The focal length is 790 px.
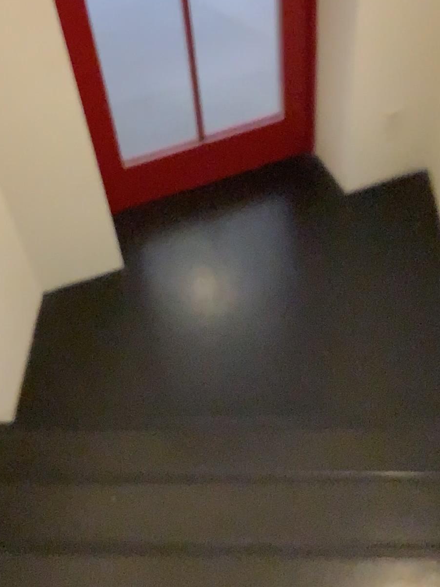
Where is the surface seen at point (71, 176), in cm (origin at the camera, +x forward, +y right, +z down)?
(286, -54, -43)

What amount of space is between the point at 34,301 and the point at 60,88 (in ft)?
3.06

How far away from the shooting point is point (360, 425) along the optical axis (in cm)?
261

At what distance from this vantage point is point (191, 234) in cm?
340

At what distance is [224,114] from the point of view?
384cm

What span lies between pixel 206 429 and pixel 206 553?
0.66 meters

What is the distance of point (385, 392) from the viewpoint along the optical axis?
2.77 metres

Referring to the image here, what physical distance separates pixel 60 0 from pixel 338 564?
1.86 meters

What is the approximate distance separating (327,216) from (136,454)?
143 centimetres

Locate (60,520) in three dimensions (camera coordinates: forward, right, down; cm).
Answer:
(220, -44, 63)

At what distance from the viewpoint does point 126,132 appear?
3.98m

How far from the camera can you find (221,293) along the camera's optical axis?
319 centimetres

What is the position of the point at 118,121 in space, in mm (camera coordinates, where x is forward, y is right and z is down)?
(3987, -516, -876)

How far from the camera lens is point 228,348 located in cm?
300

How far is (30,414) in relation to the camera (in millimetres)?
2806

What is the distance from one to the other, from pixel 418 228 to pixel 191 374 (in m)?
1.17

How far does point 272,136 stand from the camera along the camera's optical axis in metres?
3.53
